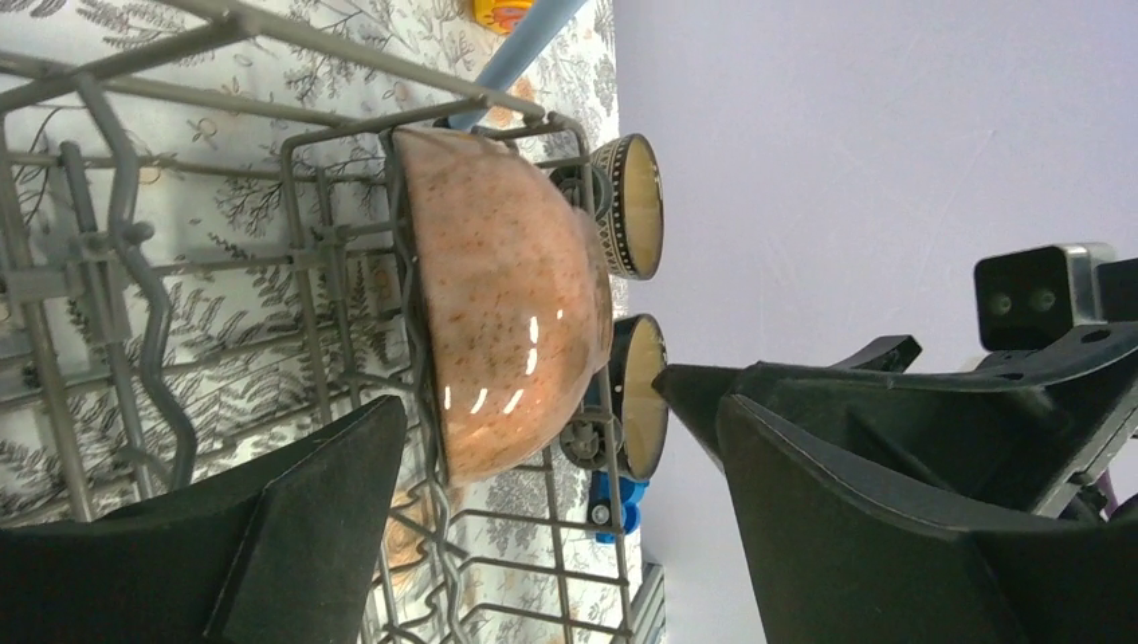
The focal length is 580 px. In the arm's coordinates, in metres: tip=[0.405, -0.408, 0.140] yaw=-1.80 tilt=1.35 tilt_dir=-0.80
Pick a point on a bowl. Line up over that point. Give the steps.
Bowl: pixel (503, 302)
Spot straight below the gripper: (466, 399)
Gap right in the image ≈ 0.002 m
Gap up in the image ≈ 0.026 m
Image right, in the arm's axes = (cos(yaw), sin(yaw)) = (cos(-1.80), sin(-1.80)) = (-0.227, -0.974)
Image up, in the arm's axes = (-sin(yaw), cos(yaw)) = (0.974, -0.227)
Move = gap right · image right + gap up · image up = 0.002 · (-0.227, -0.974) + 0.026 · (0.974, -0.227) = (0.025, -0.008) m
Goal = tip + move = (0.405, -0.408) + (0.025, -0.008) = (0.430, -0.416) m
Distance to move = √(0.025² + (-0.008)²) = 0.026 m
Lined up before the move (within 0.02 m)? 0.026 ≥ 0.02, so no
